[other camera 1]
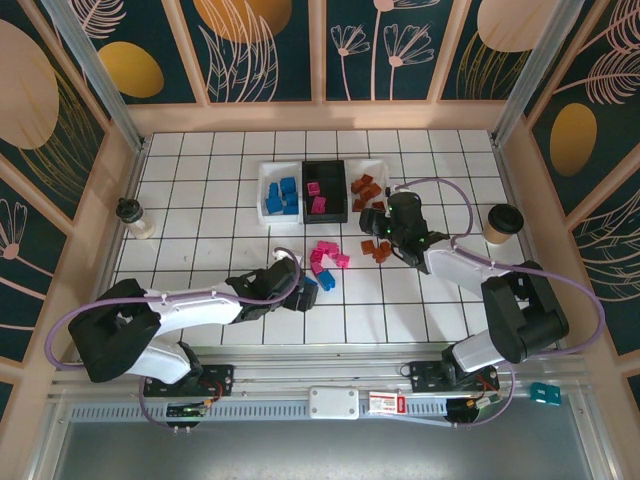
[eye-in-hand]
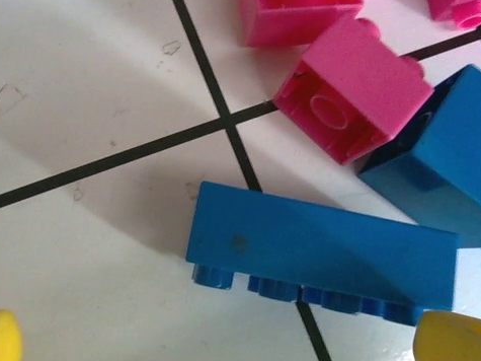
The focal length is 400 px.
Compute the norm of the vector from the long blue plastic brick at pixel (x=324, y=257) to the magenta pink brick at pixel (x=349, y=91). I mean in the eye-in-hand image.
1.6 inches
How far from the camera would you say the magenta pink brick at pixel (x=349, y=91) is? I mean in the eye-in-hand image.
4.0 inches
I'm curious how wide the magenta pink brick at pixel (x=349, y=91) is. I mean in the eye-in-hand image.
1.2 inches
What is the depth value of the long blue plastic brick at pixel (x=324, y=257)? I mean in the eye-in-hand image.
3.6 inches
